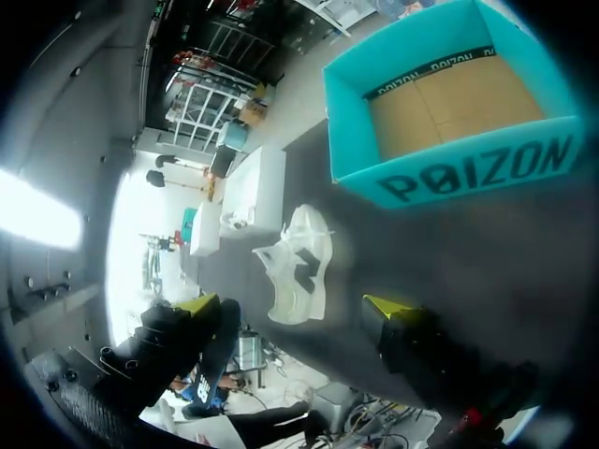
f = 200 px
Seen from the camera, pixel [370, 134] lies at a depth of 35.7 centimeters.
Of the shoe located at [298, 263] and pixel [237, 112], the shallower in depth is the shoe located at [298, 263].
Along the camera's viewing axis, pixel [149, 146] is 370.0 centimeters out.
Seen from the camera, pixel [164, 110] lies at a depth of 363.5 centimeters.
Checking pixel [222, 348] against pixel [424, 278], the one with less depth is pixel [424, 278].
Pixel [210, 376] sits 26.8 centimeters from the camera.
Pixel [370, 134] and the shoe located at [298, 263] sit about 31.5 centimeters from each other.
